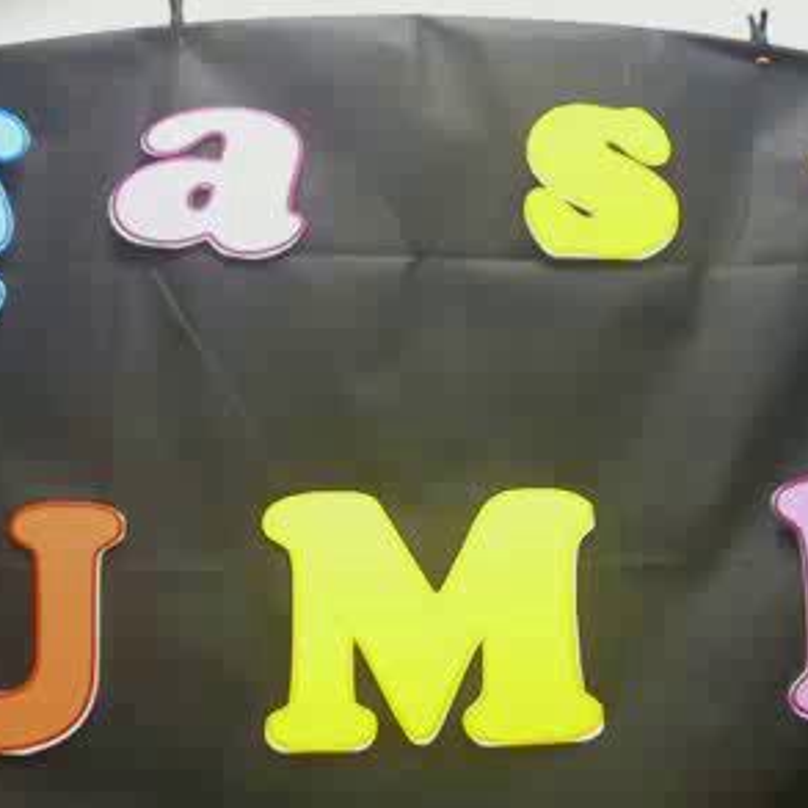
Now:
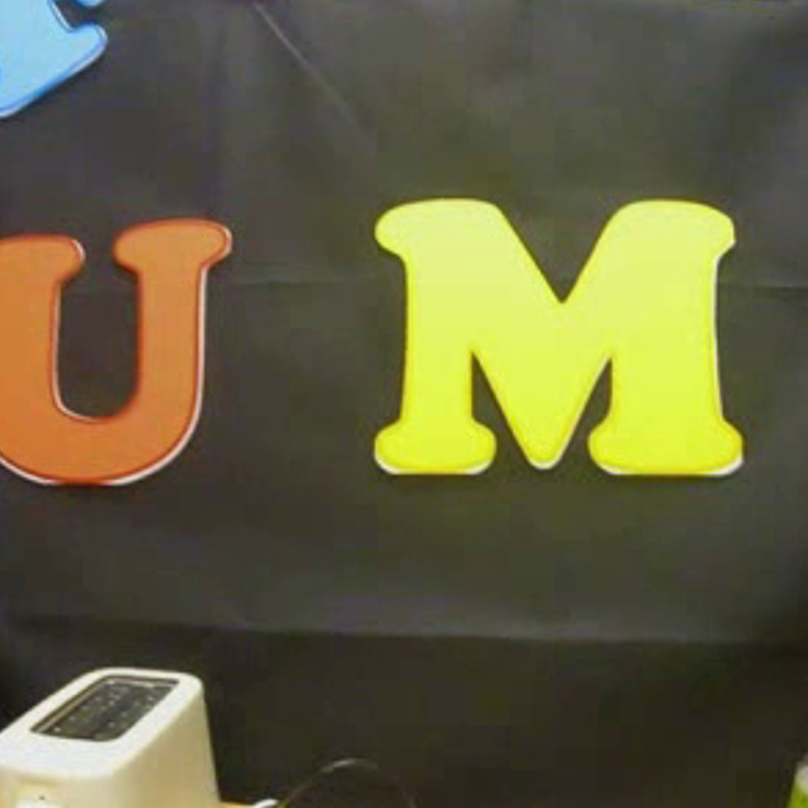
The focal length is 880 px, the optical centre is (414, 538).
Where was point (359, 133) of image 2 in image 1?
[246, 416]
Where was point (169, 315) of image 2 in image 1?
[65, 596]
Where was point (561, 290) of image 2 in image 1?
[435, 580]
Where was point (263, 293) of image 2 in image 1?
[155, 578]
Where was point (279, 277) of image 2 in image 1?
[171, 563]
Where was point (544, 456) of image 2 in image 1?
[422, 733]
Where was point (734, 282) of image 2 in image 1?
[594, 563]
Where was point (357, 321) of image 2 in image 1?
[245, 608]
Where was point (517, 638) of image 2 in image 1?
out of view
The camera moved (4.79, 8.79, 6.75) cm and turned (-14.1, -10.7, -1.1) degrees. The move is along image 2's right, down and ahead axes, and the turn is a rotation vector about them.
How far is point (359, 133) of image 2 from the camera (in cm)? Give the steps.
Match in image 1: (246, 416)
Lens distortion: too large to triangulate
Depth by eye ≈ 77.0 cm
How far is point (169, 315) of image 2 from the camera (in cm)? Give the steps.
Match in image 1: (65, 596)
Lens distortion: too large to triangulate
Depth by eye ≈ 81.3 cm
